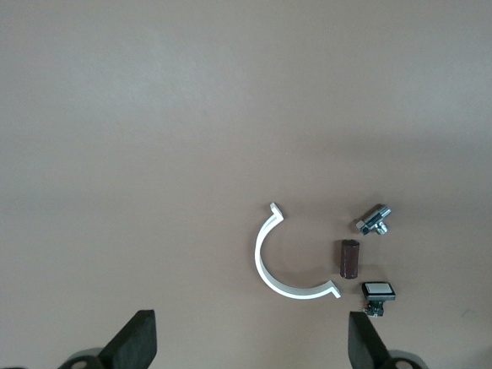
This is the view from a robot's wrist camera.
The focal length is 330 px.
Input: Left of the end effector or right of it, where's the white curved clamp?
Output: Right
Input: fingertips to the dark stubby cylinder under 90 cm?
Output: Yep
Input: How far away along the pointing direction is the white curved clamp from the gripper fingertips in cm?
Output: 39.3 cm
